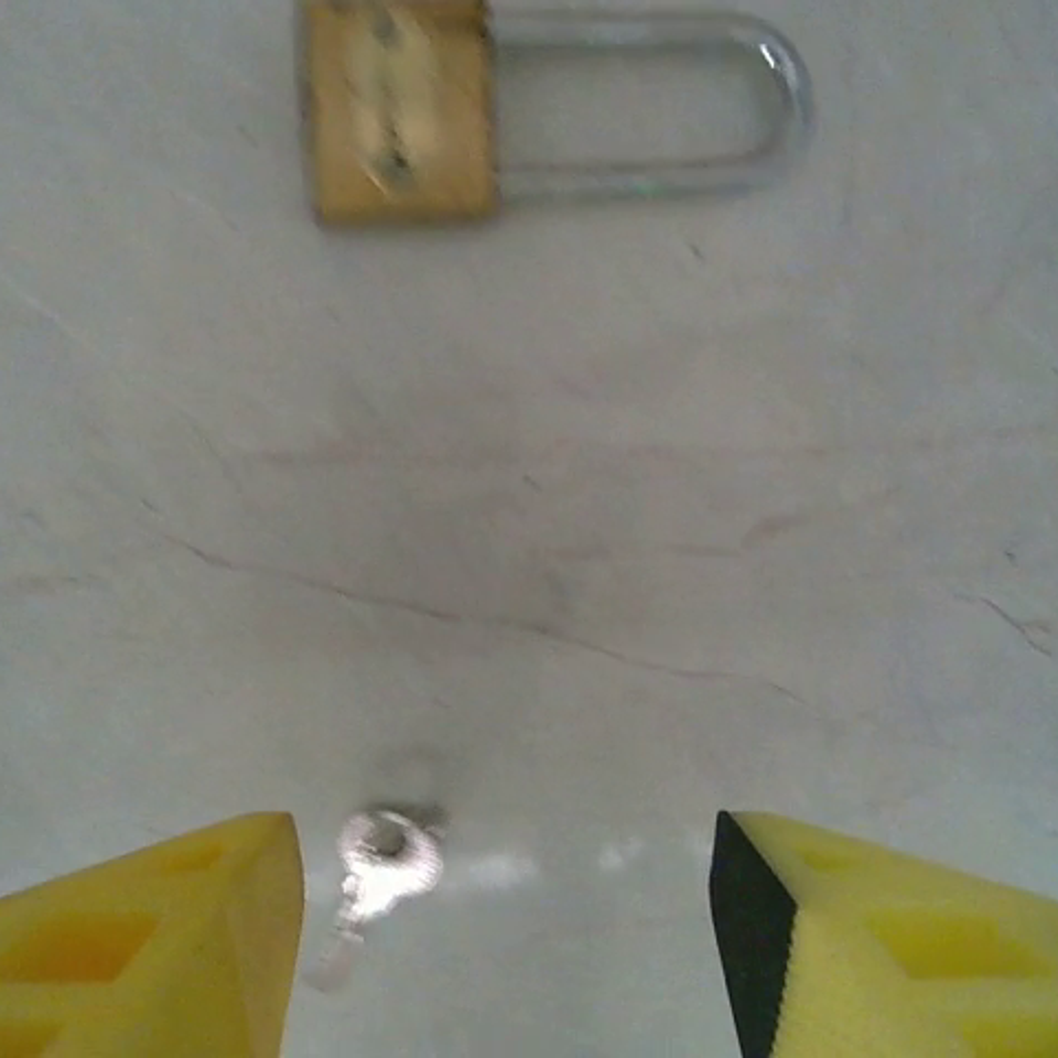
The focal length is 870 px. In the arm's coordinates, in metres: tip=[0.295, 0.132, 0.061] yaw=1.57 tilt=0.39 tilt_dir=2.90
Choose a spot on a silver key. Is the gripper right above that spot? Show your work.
Silver key: pixel (389, 854)
Spot straight below the gripper: (478, 725)
Offset right in the picture ~ -0.015 m
Offset up in the picture ~ -0.021 m
Picture right, in the arm's axes = (cos(yaw), sin(yaw)) = (cos(1.57), sin(1.57)) = (0.001, 1.000)
Picture up, in the arm's axes = (-sin(yaw), cos(yaw)) = (-1.000, 0.001)
Move = offset right * picture right + offset up * picture up = -0.015 * (0.001, 1.000) + (-0.021) * (-1.000, 0.001) = (0.021, -0.015) m
New position = tip + move = (0.295, 0.132) + (0.021, -0.015) = (0.316, 0.117) m
Length of the move = sqrt(0.021**2 + (-0.015)**2) = 0.026 m
Lined up (within 0.02 m)? 0.026 >= 0.02, so no
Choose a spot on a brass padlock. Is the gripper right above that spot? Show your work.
Brass padlock: pixel (400, 71)
Spot straight below the gripper: (478, 725)
Offset right in the picture ~ -0.010 m
Offset up in the picture ~ 0.095 m
Picture right, in the arm's axes = (cos(yaw), sin(yaw)) = (cos(1.57), sin(1.57)) = (0.001, 1.000)
Picture up, in the arm's axes = (-sin(yaw), cos(yaw)) = (-1.000, 0.001)
Move = offset right * picture right + offset up * picture up = -0.010 * (0.001, 1.000) + 0.095 * (-1.000, 0.001) = (-0.095, -0.010) m
New position = tip + move = (0.295, 0.132) + (-0.095, -0.010) = (0.200, 0.122) m
Length of the move = sqrt((-0.095)**2 + (-0.010)**2) = 0.096 m
Lined up (within 0.02 m)? 0.096 >= 0.02, so no
